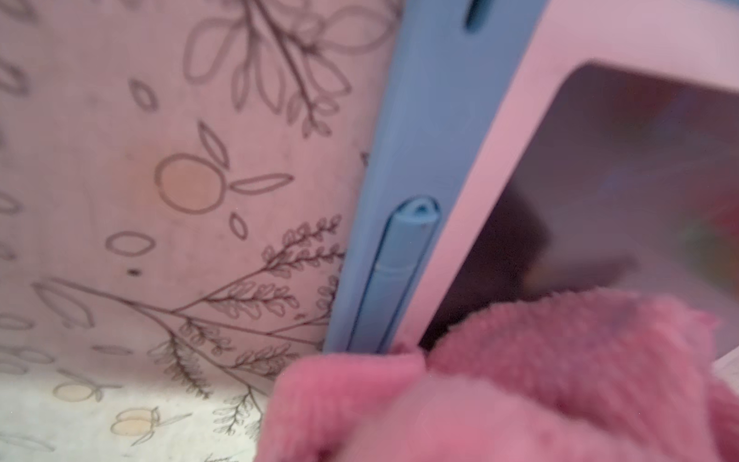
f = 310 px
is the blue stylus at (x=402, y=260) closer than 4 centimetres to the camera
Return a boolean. False
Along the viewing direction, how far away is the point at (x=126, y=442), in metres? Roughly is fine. That's 0.07 metres.
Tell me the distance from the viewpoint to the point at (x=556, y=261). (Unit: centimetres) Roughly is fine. About 7 centimetres from the camera.
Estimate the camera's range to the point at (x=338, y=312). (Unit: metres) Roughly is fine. Around 0.06 metres.
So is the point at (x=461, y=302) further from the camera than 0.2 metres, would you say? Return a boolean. False
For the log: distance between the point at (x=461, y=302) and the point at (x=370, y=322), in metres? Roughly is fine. Somewhere around 0.02 metres.
